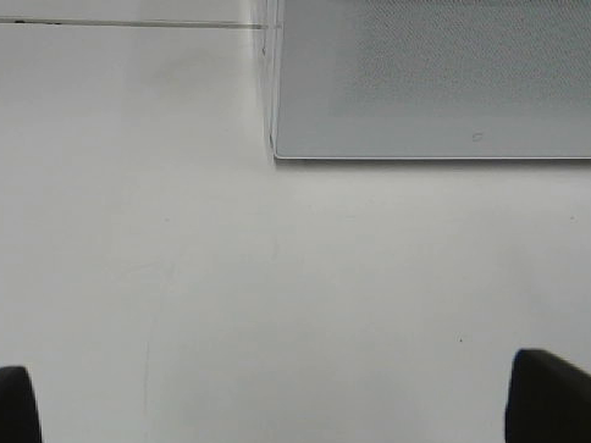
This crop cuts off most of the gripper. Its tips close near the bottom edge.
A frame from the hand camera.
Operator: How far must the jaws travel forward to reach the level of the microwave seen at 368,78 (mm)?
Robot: Around 393 mm
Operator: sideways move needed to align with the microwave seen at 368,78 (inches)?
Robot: Right by 3.1 in
